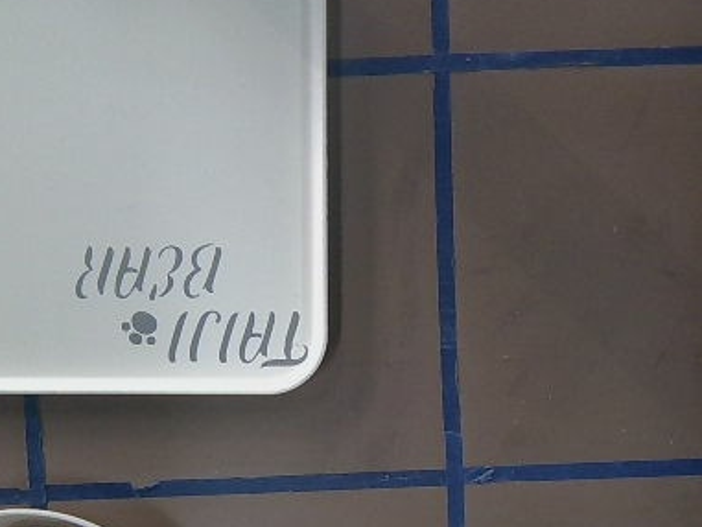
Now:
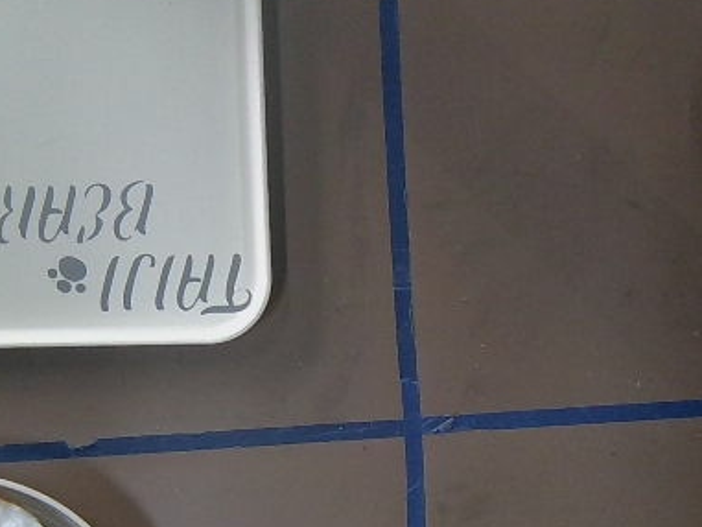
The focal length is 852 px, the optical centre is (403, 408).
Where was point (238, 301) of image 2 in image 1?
[295, 355]
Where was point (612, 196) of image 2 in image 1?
[647, 264]
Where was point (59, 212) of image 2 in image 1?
[135, 271]
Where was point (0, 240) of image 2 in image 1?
[80, 295]
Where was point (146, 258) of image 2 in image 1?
[212, 315]
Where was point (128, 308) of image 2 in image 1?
[193, 360]
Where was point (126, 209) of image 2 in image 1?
[195, 269]
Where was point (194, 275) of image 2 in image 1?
[256, 331]
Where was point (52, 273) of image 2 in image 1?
[125, 326]
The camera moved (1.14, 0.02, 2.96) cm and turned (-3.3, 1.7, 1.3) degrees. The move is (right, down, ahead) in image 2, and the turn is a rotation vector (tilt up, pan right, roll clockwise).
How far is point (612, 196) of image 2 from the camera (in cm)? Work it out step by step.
Match in image 1: (647, 264)
Lens distortion: small
Without the rotation = (647, 264) rotated by (3.3, -1.7, -1.3) degrees = (619, 209)
Shift in y = 209 − 196 = 13 px
Pixels from centre = 209 − 408 = -199 px
Depth = (focal length × move down − pixels from centre × move ahead) ÷ shift = (852 × 0.02 − (-199) × 2.96) ÷ 13 = (17.04 − (-589.04)) ÷ 13 = 606.08 ÷ 13 = 46.6 cm
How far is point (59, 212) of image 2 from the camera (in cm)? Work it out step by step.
Match in image 1: (135, 271)
Lens distortion: small
Without the rotation = (135, 271) rotated by (3.3, -1.7, -1.3) degrees = (100, 225)
Shift in x = 100 − 59 = 41 px
Pixels from centre = 100 − 403 = -303 px
Depth = (focal length × move right − pixels from centre × move ahead) ÷ shift = (852 × 1.14 − (-303) × 2.96) ÷ 41 = (971.28 − (-896.88)) ÷ 41 = 1868.16 ÷ 41 = 45.6 cm
